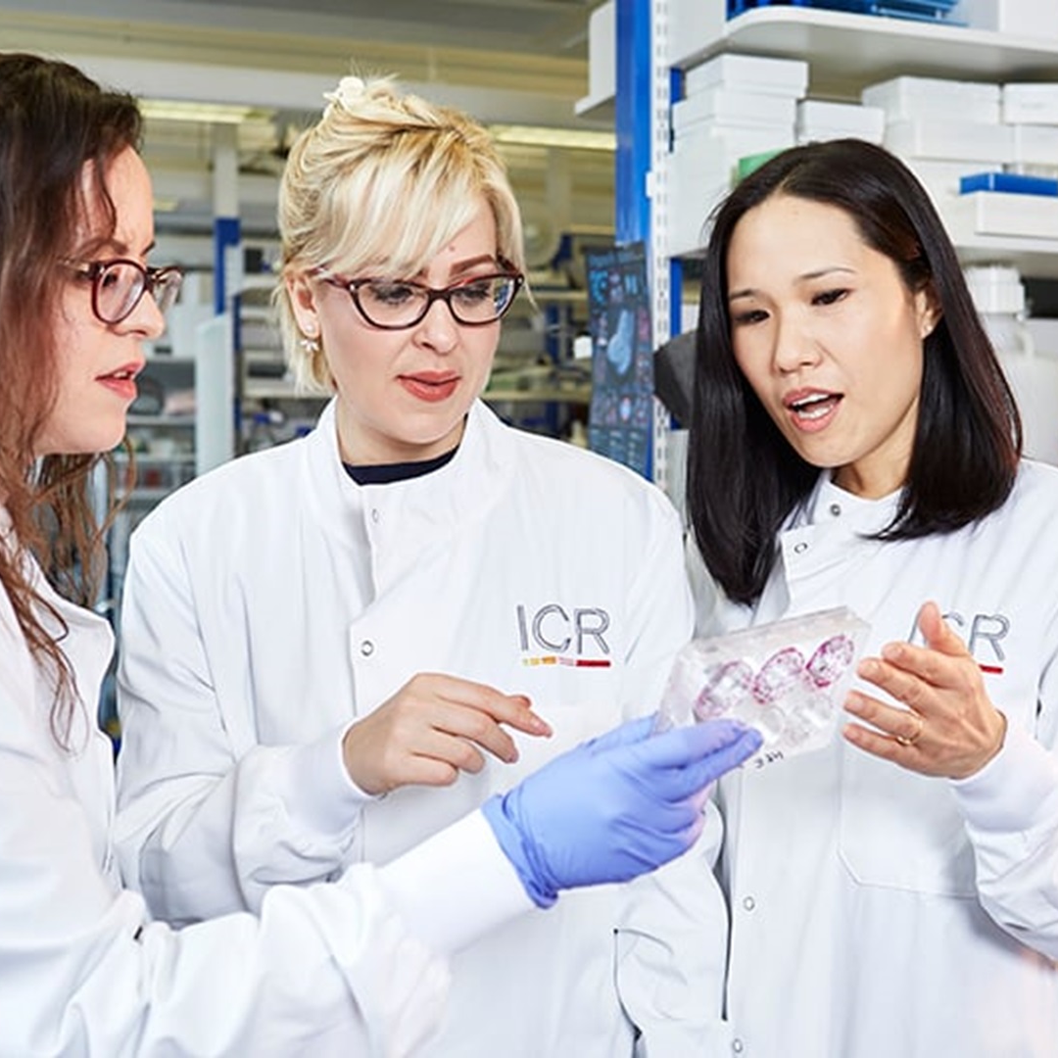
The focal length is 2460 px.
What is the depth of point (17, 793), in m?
1.226
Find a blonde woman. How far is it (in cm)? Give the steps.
Pixel: (412, 606)
Edges: (337, 95), (480, 1051)
Size in pixels = sqrt((480 - 337)**2 + (1051 - 95)**2) = 967 px
Physical size ~ 62.7 cm
Distance from the camera = focal length * physical size / size in pixels = 2460 * 62.7 / 967 = 159.5 cm
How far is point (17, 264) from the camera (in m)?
1.290
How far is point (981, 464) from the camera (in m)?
1.643
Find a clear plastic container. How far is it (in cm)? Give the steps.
Pixel: (770, 680)
Edges: (659, 706), (860, 655)
Size in pixels = sqrt((860 - 659)**2 + (706 - 655)**2) = 207 px
Physical size ~ 12.0 cm
Distance from the camera = focal length * physical size / size in pixels = 2460 * 12.0 / 207 = 142.6 cm
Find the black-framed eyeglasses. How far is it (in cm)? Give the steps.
Pixel: (420, 298)
Edges: (318, 277), (520, 290)
Size in pixels = sqrt((520 - 318)**2 + (290 - 277)**2) = 202 px
Physical size ~ 13.0 cm
Distance from the camera = focal length * physical size / size in pixels = 2460 * 13.0 / 202 = 158.3 cm
